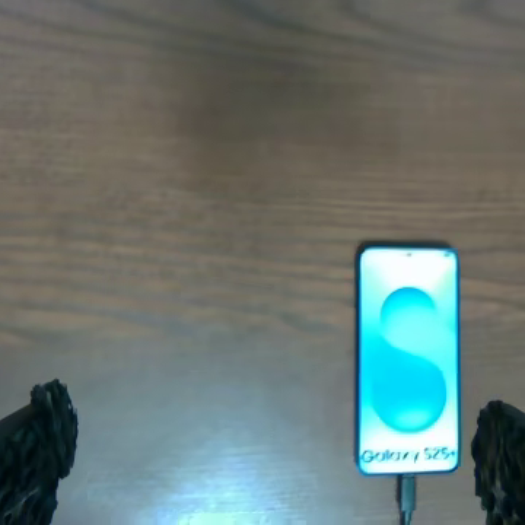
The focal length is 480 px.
How far past the fingertips, in the pointing direction, is the phone at (406, 270)? No need to be exact.
Answer:
23 cm.
Looking at this frame, should the TCP go left to align with the phone at (406, 270)? Reply YES or NO.
Answer:
NO.
